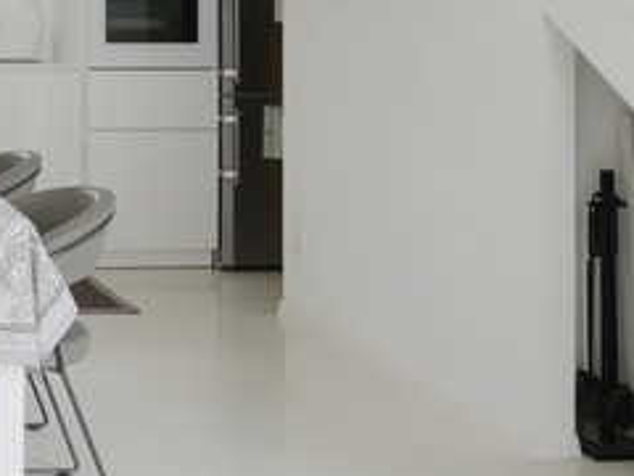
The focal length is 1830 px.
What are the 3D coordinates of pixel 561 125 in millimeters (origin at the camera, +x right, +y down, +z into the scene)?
(687, -320, 5294)

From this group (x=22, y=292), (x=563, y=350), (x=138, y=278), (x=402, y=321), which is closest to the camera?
(x=22, y=292)

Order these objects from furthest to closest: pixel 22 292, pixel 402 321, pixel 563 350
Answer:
pixel 402 321 > pixel 563 350 > pixel 22 292

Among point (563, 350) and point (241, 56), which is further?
point (241, 56)

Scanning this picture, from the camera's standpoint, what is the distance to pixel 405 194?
6.27m

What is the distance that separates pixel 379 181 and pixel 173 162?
2.40m

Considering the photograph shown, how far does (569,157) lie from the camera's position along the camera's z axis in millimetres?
5324

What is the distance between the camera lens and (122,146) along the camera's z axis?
28.4 ft

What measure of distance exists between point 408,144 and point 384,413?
94cm

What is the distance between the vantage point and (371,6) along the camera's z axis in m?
6.52

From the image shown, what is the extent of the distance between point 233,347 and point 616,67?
2.59m

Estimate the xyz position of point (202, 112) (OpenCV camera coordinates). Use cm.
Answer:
(-55, -60, 872)

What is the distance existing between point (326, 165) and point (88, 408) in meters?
1.65

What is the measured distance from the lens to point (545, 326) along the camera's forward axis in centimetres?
534

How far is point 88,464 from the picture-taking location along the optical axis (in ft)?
17.0

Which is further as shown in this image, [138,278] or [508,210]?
[138,278]

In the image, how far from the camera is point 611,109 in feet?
18.4

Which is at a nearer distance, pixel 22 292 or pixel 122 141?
pixel 22 292

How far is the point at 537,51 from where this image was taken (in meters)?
5.27

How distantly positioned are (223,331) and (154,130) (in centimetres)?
167

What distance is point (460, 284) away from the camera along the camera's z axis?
5.86 metres

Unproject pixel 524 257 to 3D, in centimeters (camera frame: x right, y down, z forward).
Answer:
(59, 6, 541)

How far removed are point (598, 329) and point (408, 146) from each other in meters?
0.96
